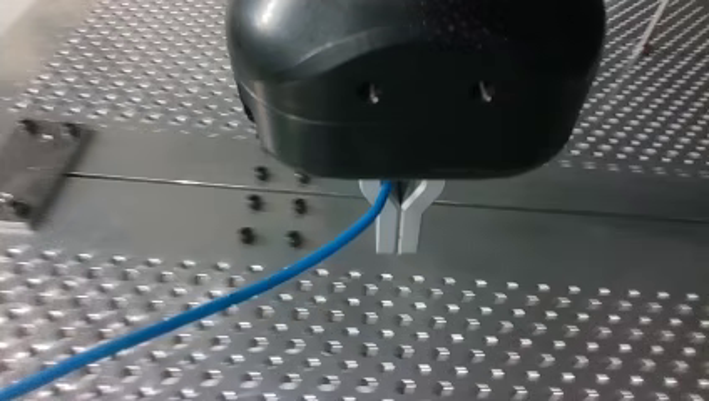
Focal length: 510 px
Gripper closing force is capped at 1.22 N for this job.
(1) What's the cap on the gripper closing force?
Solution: The gripper closing force is capped at 1.22 N.
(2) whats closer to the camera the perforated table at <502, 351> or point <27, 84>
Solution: The perforated table at <502, 351>.
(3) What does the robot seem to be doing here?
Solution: Handling a blue cable
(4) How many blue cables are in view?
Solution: There is one blue cable.
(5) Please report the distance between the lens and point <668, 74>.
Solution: 53.0cm.
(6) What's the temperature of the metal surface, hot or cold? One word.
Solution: Unknown
